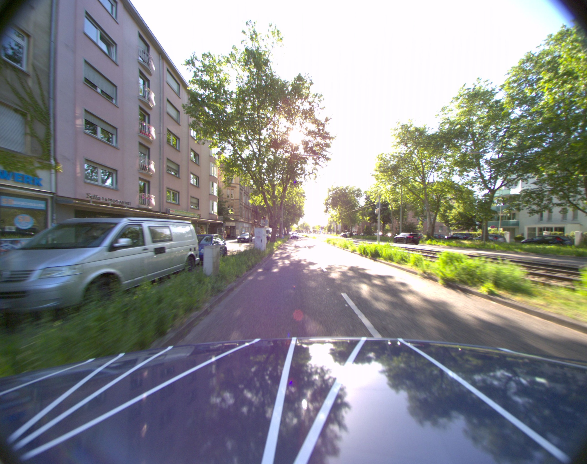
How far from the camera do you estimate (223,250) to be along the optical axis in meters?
12.0

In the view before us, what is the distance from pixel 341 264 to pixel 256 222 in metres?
55.4

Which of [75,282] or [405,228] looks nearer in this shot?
[75,282]

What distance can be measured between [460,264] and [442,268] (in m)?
0.50

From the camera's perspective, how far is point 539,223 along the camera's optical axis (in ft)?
107

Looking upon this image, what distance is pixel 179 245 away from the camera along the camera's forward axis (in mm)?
6960

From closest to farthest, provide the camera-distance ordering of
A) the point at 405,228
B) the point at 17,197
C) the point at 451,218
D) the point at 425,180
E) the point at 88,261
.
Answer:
the point at 88,261
the point at 17,197
the point at 425,180
the point at 405,228
the point at 451,218

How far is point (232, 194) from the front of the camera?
166 ft

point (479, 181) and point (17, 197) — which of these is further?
point (479, 181)

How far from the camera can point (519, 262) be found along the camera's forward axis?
10.6 m

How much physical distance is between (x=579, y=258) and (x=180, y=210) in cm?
3241

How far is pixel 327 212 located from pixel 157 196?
210ft

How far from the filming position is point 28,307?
127 inches

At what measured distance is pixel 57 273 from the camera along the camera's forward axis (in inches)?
137

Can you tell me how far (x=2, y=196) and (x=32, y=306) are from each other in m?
9.94

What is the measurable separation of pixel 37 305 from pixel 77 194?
1181 centimetres

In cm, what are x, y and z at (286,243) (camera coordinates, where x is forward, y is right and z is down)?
(2945, -116, 131)

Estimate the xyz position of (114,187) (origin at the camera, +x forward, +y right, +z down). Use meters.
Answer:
(13.88, -12.16, -3.17)

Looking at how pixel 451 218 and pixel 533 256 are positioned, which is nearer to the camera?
pixel 533 256

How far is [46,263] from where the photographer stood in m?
3.65

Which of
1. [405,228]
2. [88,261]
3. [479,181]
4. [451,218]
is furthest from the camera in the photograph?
[451,218]

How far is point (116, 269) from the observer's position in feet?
14.5

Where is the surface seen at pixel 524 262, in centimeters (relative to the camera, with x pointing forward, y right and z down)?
(1101, 1228, 150)
